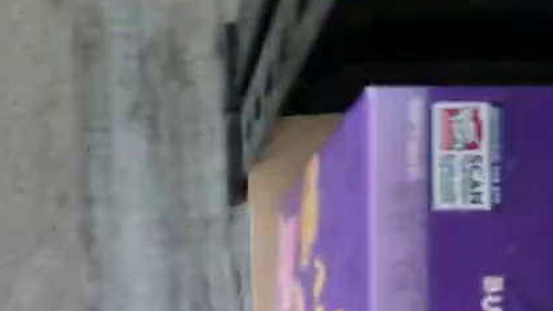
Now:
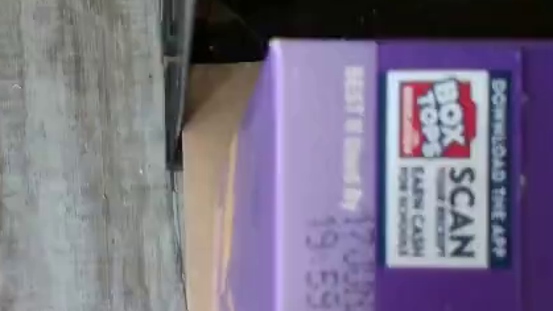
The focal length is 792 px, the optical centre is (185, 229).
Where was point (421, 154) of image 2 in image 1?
[452, 148]
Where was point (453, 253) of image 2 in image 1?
[471, 202]
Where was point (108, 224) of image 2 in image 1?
[178, 250]
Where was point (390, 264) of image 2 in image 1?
[436, 208]
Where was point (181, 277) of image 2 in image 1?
[239, 293]
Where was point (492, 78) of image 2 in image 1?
[491, 107]
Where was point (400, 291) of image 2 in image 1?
[442, 223]
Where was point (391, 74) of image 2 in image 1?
[435, 105]
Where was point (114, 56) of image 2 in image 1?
[183, 114]
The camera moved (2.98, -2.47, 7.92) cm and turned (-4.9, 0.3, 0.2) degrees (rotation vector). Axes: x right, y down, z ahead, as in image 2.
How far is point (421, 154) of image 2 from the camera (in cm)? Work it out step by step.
Same point in image 1: (452, 148)
Lens distortion: small
With the camera's turn undone = (452, 148) rotated by (4.9, -0.3, -0.2) degrees = (450, 78)
Shift in y = 78 - 154 = -76 px
Pixels from centre = 78 - 229 = -151 px
Depth = (focal length × move down - pixels from centre × move ahead) / shift = (792 × (-2.47) - (-151) × 7.92) / (-76) = (-1956.24 - (-1195.92)) / (-76) = -760.32 / (-76) = 10.0 cm
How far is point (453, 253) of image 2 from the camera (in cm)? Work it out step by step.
Same point in image 1: (471, 202)
Lens distortion: small
With the camera's turn undone = (471, 202) rotated by (4.9, -0.3, -0.2) degrees = (468, 133)
Shift in y = 133 - 253 = -120 px
Pixels from centre = 133 - 229 = -96 px
Depth = (focal length × move down - pixels from centre × move ahead) / shift = (792 × (-2.47) - (-96) × 7.92) / (-120) = (-1956.24 - (-760.32)) / (-120) = -1195.92 / (-120) = 10.0 cm
